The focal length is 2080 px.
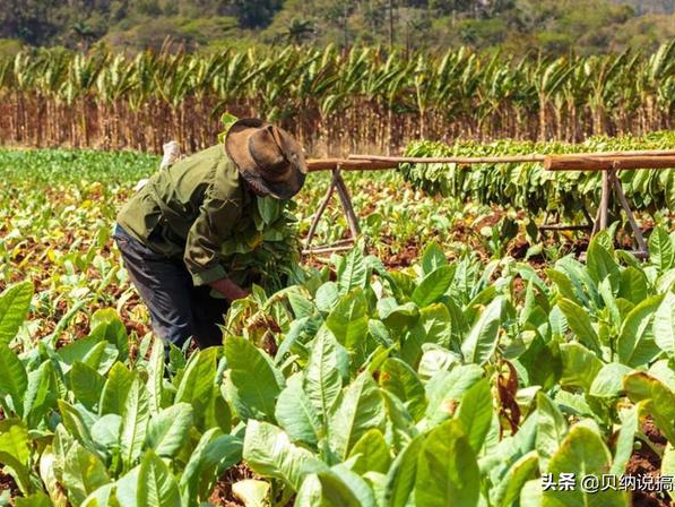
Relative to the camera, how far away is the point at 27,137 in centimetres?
7235

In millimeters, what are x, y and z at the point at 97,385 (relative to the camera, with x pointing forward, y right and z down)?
(4748, -547, 301)

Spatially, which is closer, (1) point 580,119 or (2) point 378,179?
(2) point 378,179

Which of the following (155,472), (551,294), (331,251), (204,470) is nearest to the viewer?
(155,472)

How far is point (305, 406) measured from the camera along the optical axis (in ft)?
13.2

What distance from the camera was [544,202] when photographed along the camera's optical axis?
16.2 meters

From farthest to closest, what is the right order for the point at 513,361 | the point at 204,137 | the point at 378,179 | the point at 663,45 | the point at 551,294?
the point at 204,137
the point at 663,45
the point at 378,179
the point at 551,294
the point at 513,361

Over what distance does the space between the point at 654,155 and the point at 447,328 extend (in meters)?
8.28

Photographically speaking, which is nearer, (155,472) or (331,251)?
(155,472)

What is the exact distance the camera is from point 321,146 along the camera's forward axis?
59939 mm

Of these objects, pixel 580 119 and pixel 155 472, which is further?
pixel 580 119

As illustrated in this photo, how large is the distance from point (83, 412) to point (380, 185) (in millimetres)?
25869

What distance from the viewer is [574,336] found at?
5611 millimetres

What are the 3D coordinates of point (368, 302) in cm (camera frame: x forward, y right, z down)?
(620, 9, 15)

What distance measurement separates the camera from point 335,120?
196ft

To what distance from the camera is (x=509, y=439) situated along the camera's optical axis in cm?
365

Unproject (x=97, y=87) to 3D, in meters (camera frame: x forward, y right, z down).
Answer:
(66.78, -7.70, -5.32)

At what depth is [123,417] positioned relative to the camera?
424 cm

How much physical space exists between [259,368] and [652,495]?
34.9 inches

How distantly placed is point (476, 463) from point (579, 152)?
522 inches

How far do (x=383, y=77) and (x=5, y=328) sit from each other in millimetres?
51111

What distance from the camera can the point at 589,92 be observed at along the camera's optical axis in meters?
53.6

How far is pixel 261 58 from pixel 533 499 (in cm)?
5961
